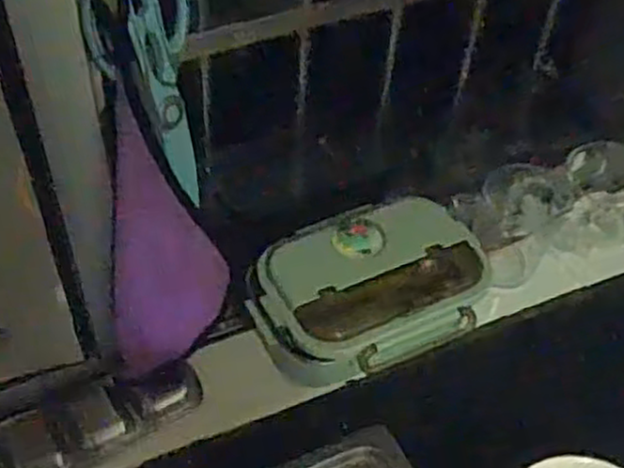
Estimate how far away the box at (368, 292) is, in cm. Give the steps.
Opposite edges: (259, 335), (478, 240)
Physical span ≈ 23.5 cm
Span in pixels = √((478 − 259)² + (335 − 240)²) = 239 px
Focal length ≈ 730 px
Distance = focal length × physical span ÷ span in pixels = 730 × 23.5 ÷ 239 = 71.8 cm
